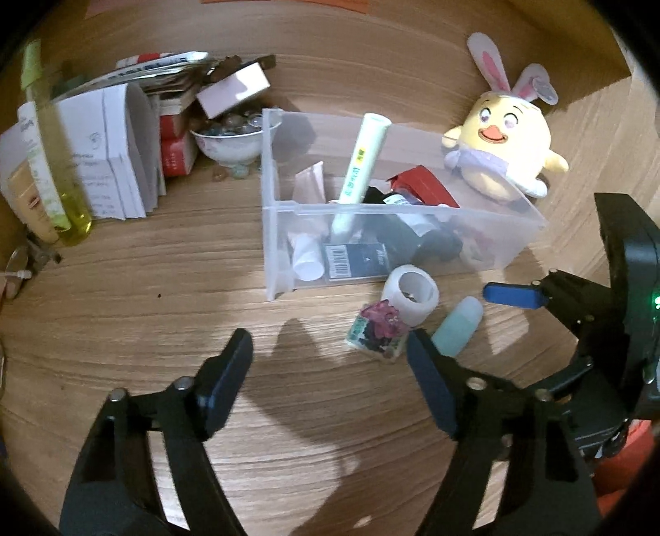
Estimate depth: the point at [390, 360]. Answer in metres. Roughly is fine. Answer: Its depth is about 0.15 m.
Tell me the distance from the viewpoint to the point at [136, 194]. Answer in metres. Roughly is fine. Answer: It's 0.17 m away.
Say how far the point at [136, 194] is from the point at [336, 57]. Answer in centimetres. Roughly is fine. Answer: roughly 29 cm
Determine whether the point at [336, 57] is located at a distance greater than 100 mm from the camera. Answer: Yes.
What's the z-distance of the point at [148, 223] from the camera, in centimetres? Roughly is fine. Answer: Maybe 19 cm.
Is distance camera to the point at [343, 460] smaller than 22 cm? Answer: Yes.
